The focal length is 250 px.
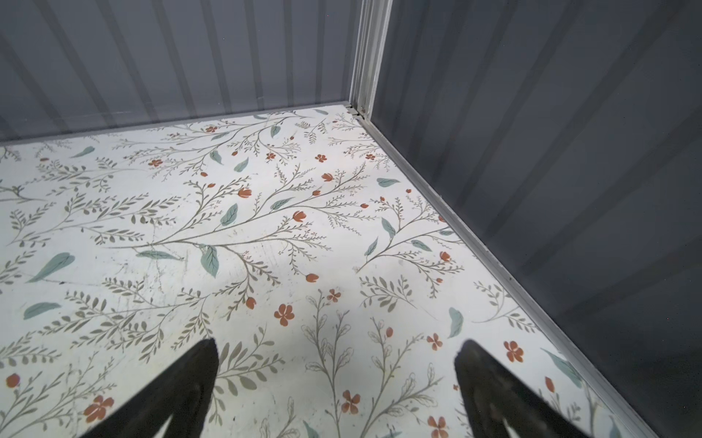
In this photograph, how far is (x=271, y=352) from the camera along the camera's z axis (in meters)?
0.192

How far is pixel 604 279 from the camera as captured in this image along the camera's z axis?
0.221 meters

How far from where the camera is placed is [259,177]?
318 millimetres

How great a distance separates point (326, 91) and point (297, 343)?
43.5cm

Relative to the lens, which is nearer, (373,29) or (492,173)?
(492,173)

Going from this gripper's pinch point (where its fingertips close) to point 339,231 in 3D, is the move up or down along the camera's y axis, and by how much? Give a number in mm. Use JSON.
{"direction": "up", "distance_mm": 32}

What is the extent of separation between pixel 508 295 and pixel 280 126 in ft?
1.214

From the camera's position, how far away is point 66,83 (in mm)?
329

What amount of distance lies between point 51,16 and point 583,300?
0.644m

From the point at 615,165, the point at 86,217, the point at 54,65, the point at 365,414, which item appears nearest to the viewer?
the point at 365,414

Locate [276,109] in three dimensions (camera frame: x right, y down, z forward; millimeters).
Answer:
(-117, -184, 463)

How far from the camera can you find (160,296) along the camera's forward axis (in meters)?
0.211

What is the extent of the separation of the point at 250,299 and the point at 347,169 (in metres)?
0.203

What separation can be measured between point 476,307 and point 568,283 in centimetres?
10.2

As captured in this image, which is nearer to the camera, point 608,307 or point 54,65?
point 608,307

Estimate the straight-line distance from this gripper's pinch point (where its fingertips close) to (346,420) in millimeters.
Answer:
114

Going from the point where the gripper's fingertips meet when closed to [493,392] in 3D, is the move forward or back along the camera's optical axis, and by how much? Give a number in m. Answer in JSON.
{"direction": "back", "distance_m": 0.018}

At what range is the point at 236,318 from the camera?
205 millimetres

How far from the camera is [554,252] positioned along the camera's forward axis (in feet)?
0.827

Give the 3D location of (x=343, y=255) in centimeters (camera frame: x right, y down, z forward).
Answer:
(0.5, 4.0, 25.5)

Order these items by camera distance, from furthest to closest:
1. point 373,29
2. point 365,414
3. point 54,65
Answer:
point 373,29 → point 54,65 → point 365,414

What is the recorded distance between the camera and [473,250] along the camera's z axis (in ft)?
0.926

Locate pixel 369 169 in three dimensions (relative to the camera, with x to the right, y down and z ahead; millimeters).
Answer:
(44, -59, 350)

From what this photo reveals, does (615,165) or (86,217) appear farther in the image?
(86,217)

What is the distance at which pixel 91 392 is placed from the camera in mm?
166

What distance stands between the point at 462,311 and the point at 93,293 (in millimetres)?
323

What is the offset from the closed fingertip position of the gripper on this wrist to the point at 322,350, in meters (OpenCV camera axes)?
(-0.012, 0.052, 0.103)
